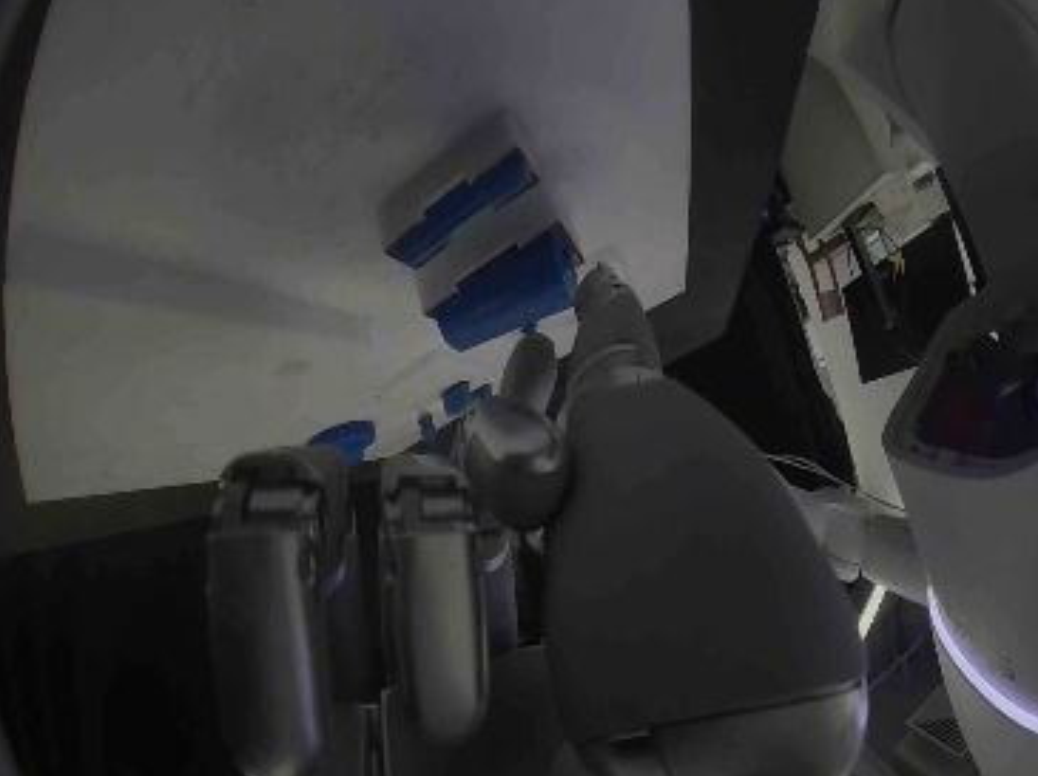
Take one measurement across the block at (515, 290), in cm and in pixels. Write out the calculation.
Real size ≈ 6.3 cm
Opposite edges: (439, 328), (577, 260)
Apparent size = √((577 − 439)² + (328 − 260)²) = 154 px
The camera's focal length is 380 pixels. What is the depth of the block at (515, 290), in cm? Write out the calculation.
Distance from the camera = focal length × real size / apparent size = 380 × 6.3 / 154 = 15.5 cm
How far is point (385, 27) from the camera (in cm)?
6.5
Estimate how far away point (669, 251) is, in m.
0.259
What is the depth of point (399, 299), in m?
0.170
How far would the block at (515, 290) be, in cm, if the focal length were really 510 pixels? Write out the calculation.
Distance from the camera = focal length × real size / apparent size = 510 × 6.3 / 154 = 20.9 cm
